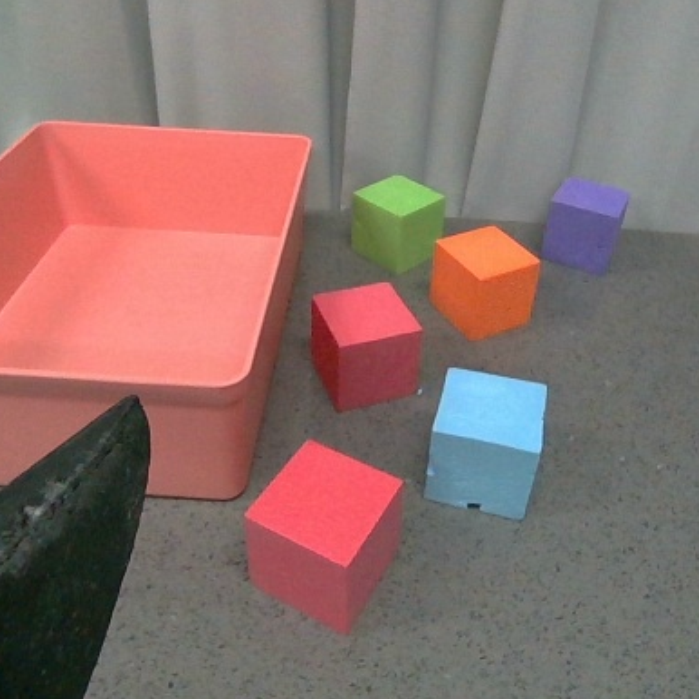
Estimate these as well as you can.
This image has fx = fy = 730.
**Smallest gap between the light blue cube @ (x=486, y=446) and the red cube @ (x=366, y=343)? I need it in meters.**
0.044

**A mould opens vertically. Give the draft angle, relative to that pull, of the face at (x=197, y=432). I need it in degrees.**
8

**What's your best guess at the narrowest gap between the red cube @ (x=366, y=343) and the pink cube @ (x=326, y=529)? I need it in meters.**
0.087

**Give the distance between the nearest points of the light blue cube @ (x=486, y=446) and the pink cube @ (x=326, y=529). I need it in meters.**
0.042

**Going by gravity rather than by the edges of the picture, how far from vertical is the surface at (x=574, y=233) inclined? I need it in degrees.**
3

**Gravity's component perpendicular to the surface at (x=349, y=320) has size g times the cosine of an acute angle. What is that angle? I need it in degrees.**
1

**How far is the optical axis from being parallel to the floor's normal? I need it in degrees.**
52

